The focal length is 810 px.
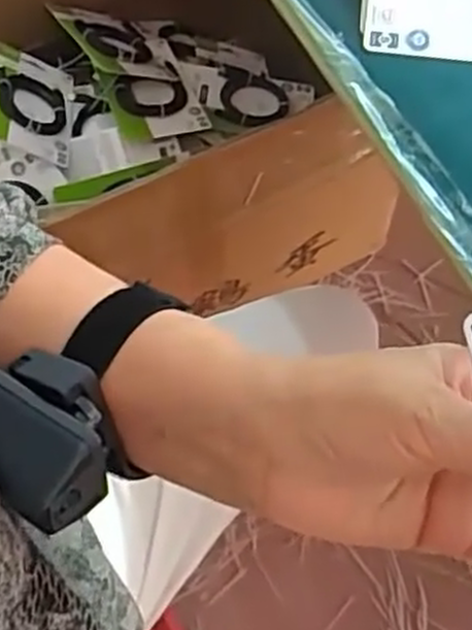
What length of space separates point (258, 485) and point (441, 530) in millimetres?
66

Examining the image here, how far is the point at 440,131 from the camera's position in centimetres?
46.3

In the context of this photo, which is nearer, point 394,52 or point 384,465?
point 384,465

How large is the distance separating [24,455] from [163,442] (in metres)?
0.050

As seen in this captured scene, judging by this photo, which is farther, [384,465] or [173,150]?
[173,150]

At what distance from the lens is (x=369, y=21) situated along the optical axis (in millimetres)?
486

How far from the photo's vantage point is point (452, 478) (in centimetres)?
28.6

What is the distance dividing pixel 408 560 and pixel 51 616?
84.3cm

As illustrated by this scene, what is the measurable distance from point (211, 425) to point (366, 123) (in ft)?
0.824

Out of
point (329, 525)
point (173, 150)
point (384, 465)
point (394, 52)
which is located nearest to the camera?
point (384, 465)

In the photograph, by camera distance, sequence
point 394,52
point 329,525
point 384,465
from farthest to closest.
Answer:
point 394,52 → point 329,525 → point 384,465

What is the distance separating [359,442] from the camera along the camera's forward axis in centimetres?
25.7

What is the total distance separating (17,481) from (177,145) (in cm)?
65.6

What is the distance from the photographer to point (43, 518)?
0.881 ft

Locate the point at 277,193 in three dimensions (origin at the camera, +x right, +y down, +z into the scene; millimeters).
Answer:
(46, -135, 882)

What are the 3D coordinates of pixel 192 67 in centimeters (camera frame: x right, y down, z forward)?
(-5.3, -30.0, 95.3)

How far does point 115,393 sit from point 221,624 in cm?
83.9

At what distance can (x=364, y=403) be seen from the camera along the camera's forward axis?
25.6 centimetres

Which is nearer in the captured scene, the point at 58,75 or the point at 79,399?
the point at 79,399

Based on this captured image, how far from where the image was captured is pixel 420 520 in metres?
0.289

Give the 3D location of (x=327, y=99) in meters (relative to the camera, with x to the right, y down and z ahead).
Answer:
(0.091, -0.214, 0.783)

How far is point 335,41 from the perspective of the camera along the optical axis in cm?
47.9

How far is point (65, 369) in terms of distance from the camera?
0.288m
